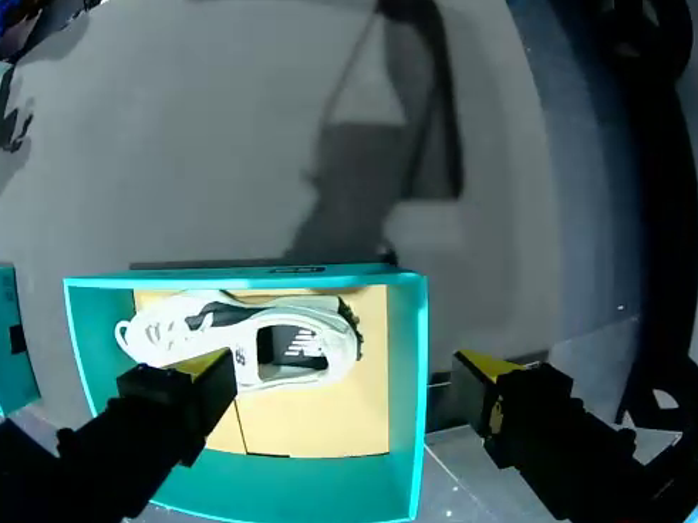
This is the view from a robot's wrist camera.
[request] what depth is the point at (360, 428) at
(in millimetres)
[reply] 376
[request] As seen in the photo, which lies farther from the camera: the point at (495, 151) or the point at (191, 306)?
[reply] point at (495, 151)
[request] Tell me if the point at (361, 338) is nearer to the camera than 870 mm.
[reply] yes
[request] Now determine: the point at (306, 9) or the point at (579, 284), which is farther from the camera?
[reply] point at (579, 284)
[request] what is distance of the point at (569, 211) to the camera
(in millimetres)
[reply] 926
